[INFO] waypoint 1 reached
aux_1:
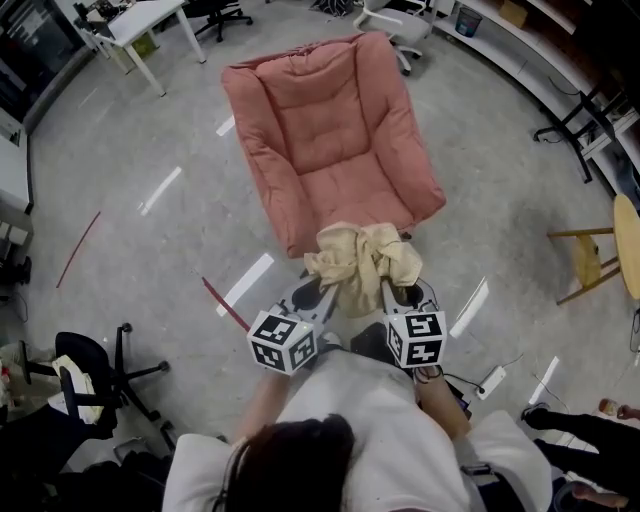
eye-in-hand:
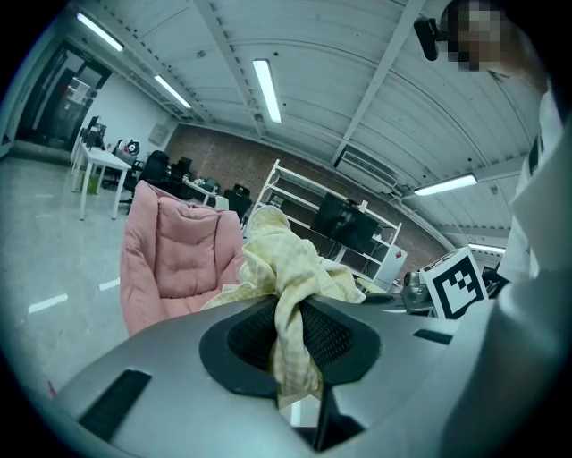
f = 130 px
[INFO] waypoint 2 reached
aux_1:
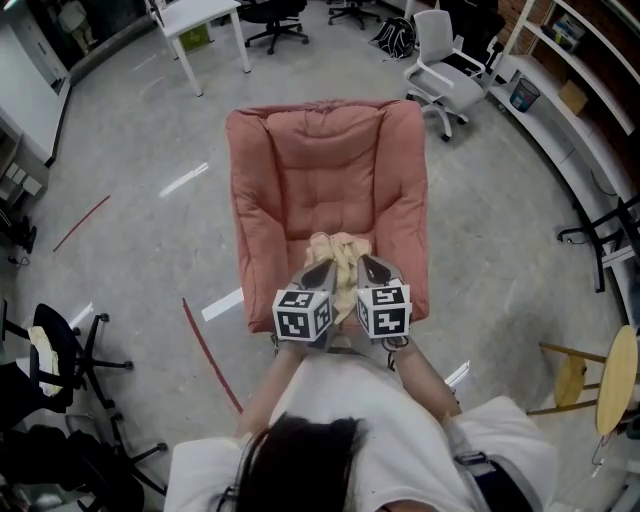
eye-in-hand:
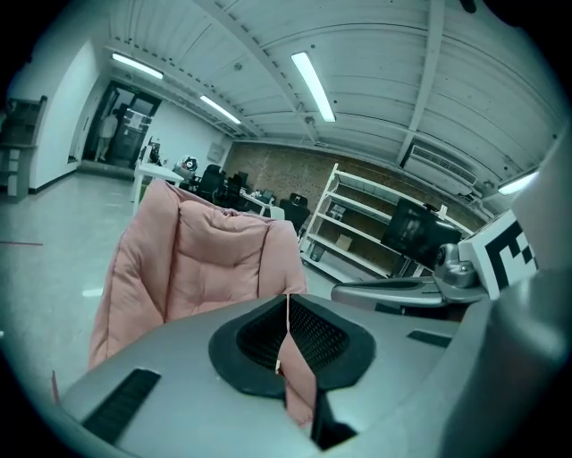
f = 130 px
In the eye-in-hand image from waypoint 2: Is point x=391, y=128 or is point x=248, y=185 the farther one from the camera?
point x=248, y=185
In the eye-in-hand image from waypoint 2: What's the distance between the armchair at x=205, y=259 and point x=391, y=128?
approx. 3.02 m
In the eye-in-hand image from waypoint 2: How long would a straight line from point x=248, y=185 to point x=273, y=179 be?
approx. 0.93 m
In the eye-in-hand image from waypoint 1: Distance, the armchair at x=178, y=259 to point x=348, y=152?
approx. 3.00 m
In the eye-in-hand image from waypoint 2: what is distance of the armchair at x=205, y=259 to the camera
approx. 0.44 m
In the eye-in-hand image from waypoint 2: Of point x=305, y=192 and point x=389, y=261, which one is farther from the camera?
point x=305, y=192
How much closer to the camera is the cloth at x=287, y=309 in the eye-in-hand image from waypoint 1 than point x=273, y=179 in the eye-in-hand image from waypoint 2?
3.67 m
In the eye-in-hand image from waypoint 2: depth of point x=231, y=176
approx. 4.56 m
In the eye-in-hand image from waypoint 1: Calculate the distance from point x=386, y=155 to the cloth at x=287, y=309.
approx. 3.10 m
